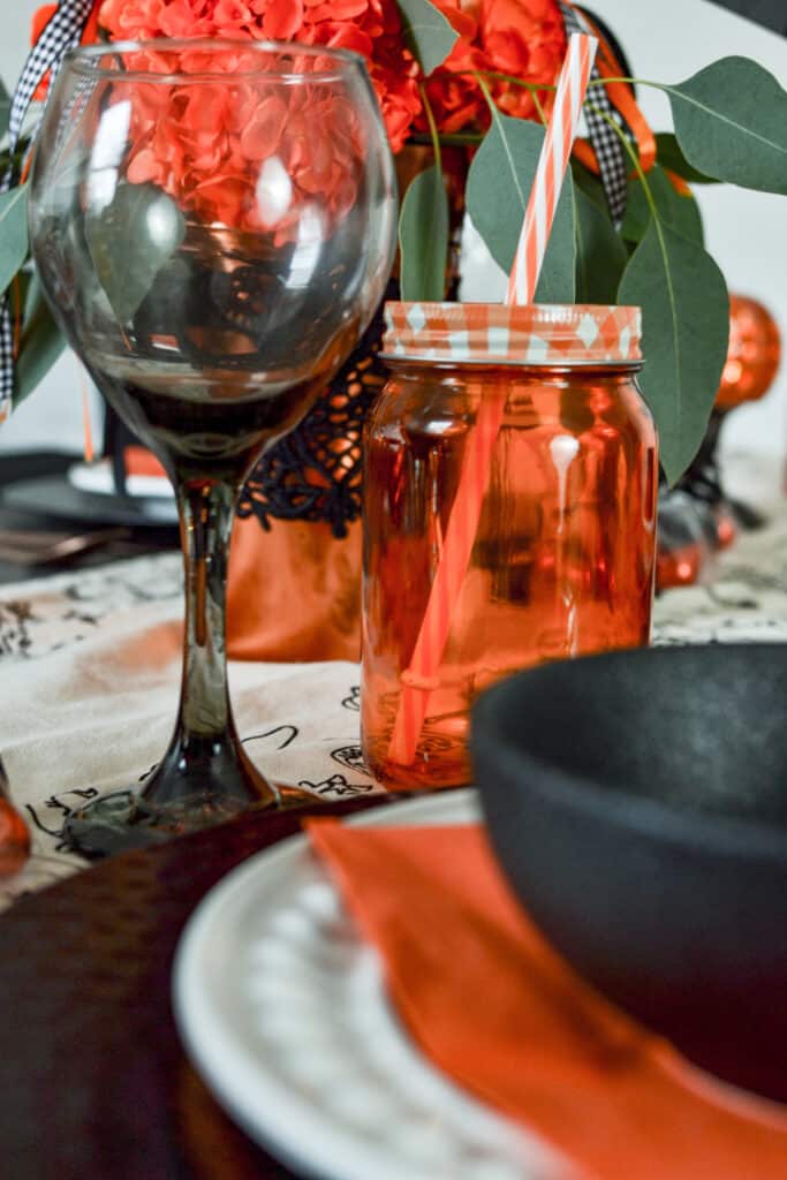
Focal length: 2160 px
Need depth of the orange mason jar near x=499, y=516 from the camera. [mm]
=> around 613mm
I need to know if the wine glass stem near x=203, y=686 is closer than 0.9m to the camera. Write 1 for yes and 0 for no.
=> 1
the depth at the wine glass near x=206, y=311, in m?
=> around 0.551m
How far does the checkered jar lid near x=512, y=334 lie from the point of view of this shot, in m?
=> around 0.583m
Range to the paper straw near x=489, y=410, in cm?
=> around 60.2cm
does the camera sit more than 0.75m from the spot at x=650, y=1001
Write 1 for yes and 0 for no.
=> 0
